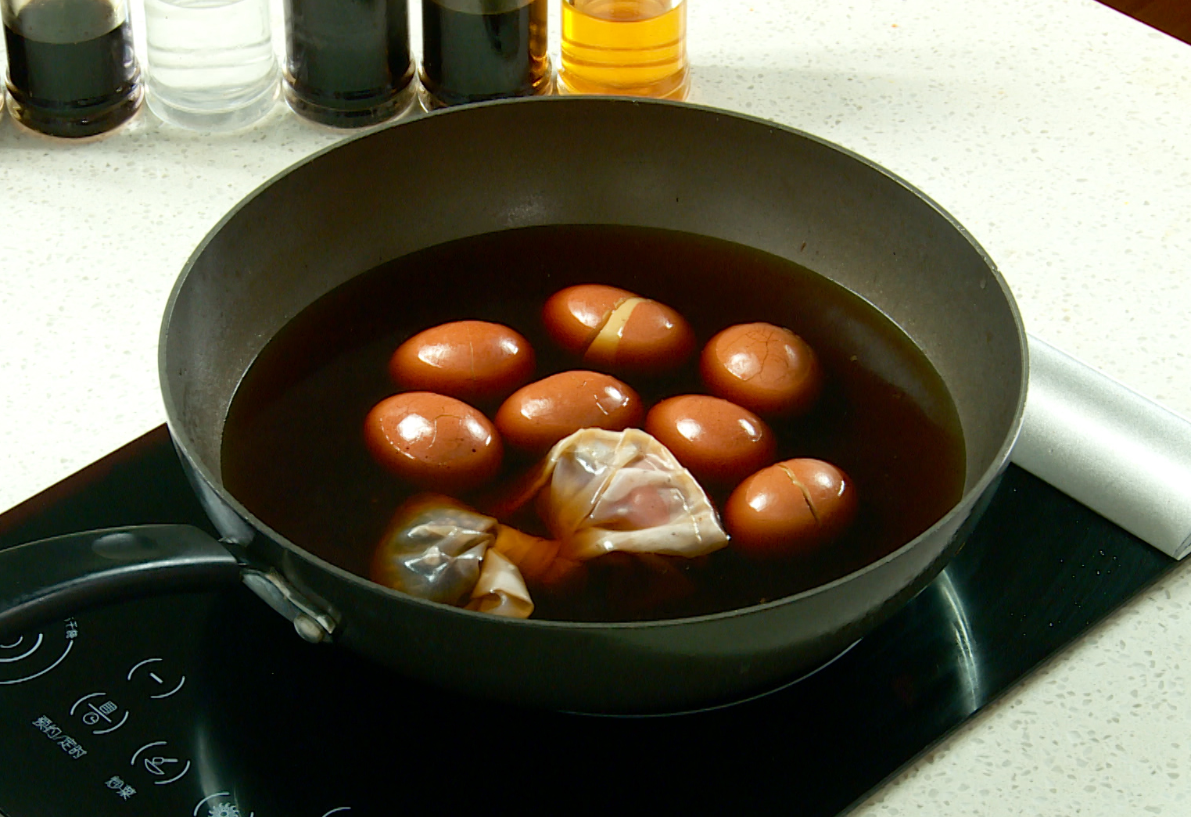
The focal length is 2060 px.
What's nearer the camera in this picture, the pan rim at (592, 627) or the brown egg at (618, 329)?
The pan rim
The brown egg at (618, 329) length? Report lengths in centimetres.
5.9 centimetres
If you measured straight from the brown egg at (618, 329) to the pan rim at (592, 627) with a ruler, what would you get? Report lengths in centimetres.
21.3 centimetres
